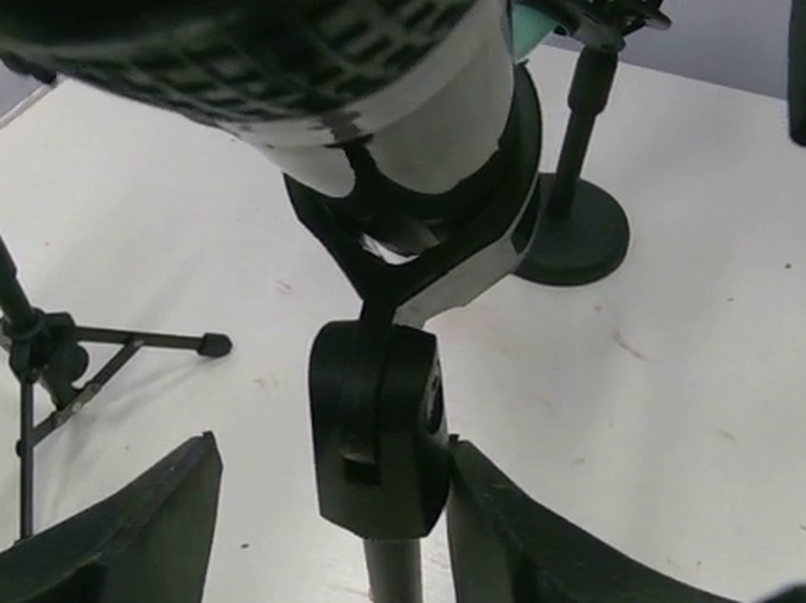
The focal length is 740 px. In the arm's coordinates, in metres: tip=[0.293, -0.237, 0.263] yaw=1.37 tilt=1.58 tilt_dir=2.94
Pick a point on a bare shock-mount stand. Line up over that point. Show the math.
Bare shock-mount stand: pixel (42, 340)
Spot straight below the gripper: (330, 460)
Error right in the picture: about -0.165 m
Error up in the picture: about 0.178 m
Picture right, in the arm's axes = (cos(yaw), sin(yaw)) = (cos(1.37), sin(1.37)) = (0.199, 0.980)
Picture up, in the arm's axes = (-sin(yaw), cos(yaw)) = (-0.980, 0.199)
Move = error right * picture right + error up * picture up = -0.165 * (0.199, 0.980) + 0.178 * (-0.980, 0.199) = (-0.207, -0.126) m
New position = tip + move = (0.293, -0.237) + (-0.207, -0.126) = (0.086, -0.363) m
Distance to move = sqrt((-0.207)^2 + (-0.126)^2) = 0.242 m
Lined up already (within 0.02 m)? 0.242 >= 0.02, so no
